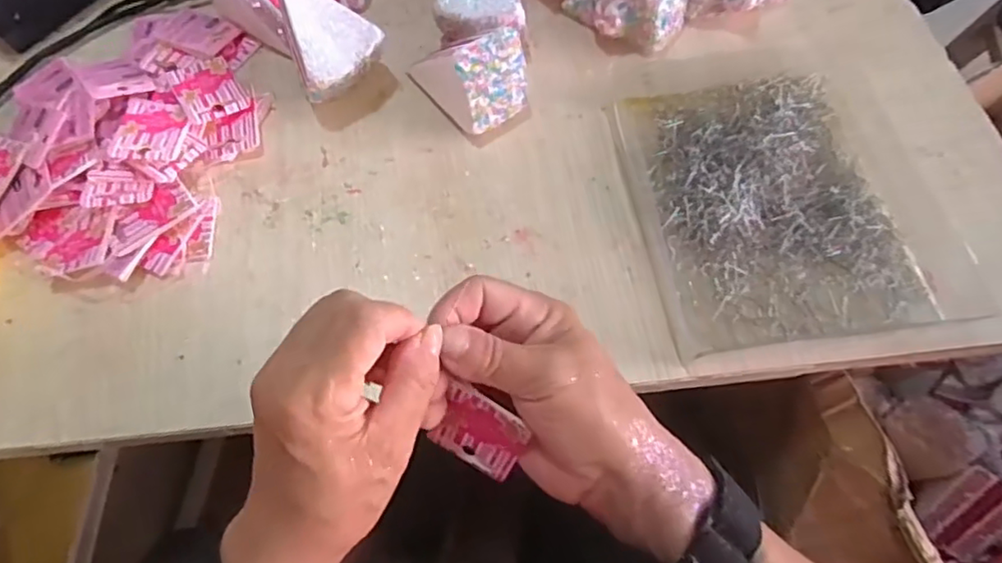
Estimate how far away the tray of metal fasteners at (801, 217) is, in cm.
40.6
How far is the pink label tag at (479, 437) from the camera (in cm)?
30.6
